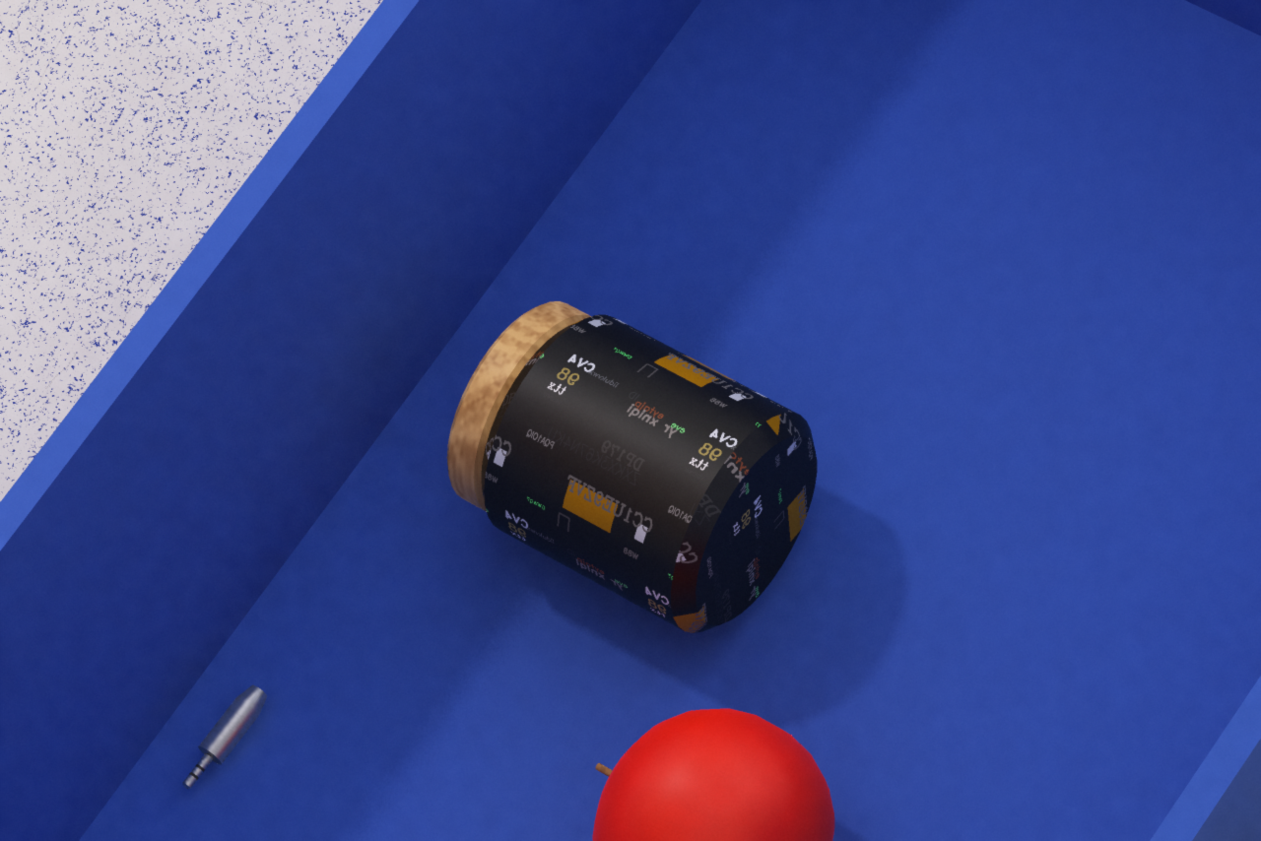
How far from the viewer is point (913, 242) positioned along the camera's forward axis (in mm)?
2037

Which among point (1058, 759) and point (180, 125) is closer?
point (1058, 759)

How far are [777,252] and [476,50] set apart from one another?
0.476 ft

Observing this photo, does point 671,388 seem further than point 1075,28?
No

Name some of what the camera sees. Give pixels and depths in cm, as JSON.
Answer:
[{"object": "jar", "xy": [632, 464], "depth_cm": 192.3}]

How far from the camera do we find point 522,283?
6.759 ft

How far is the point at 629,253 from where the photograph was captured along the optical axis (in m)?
2.057

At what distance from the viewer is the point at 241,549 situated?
1992 mm

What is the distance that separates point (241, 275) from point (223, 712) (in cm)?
17.8

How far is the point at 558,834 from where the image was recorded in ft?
6.410

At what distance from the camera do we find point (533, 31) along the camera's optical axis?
6.569 feet

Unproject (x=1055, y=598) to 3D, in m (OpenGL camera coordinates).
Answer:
(0.146, -0.061, -1.961)

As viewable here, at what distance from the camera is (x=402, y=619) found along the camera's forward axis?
78.91 inches

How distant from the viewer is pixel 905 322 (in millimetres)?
2023

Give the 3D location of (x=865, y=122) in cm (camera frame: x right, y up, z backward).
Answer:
(8.5, 10.8, -206.5)

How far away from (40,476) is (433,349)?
22.5 centimetres

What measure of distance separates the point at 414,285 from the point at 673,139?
0.124 m
